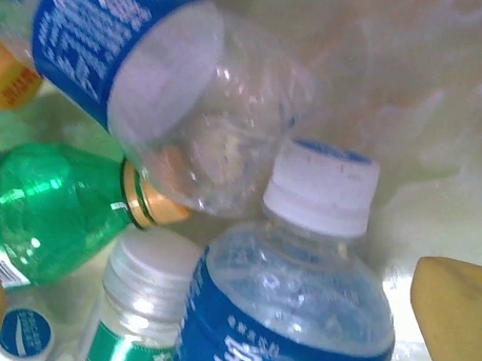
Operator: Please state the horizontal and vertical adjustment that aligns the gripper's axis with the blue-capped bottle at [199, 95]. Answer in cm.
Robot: Left 0.2 cm; up 3.0 cm
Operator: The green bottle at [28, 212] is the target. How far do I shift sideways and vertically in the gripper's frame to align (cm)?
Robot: Left 6.5 cm; down 2.2 cm
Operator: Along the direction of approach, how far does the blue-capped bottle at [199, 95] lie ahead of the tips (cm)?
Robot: 4.0 cm
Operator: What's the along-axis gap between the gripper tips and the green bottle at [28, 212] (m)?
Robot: 0.055 m
